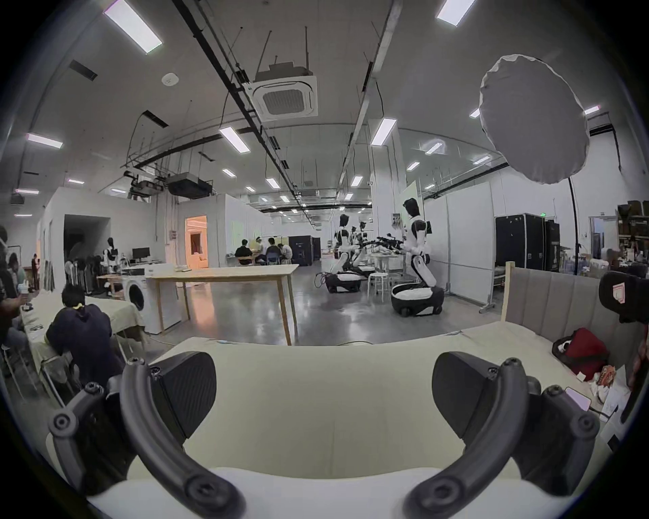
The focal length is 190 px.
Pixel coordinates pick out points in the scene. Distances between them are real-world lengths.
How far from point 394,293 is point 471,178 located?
25.180ft

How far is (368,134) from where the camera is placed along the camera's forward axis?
5655mm

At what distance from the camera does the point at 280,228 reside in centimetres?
848.0

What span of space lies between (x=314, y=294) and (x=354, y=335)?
6.457 ft

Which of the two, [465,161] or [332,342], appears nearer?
[332,342]

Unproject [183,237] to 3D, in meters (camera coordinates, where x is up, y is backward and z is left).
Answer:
(0.876, -6.189, 5.555)

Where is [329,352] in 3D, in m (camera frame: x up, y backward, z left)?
(-0.447, -0.855, -0.024)

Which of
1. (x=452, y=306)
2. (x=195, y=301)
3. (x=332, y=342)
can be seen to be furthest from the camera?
(x=195, y=301)

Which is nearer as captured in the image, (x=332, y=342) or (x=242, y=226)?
(x=332, y=342)

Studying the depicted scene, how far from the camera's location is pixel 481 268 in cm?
217.7

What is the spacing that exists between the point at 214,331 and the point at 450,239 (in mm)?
3866

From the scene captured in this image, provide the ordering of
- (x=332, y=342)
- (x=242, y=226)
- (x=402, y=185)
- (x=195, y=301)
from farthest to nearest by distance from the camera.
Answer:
1. (x=242, y=226)
2. (x=402, y=185)
3. (x=195, y=301)
4. (x=332, y=342)

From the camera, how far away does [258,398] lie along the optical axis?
0.521 metres

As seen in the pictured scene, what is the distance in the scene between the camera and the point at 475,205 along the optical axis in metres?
2.179

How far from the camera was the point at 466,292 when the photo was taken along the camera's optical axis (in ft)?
8.187

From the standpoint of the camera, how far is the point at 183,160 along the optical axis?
18.459 feet

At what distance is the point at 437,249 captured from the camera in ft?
10.731

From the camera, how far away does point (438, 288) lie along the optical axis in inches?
88.30

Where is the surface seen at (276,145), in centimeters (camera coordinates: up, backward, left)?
(455.4, -661.2, 190.5)

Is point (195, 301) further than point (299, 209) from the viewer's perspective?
No

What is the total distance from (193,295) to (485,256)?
5687 millimetres

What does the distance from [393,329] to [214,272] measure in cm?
209.4

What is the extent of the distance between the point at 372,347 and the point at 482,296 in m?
2.410
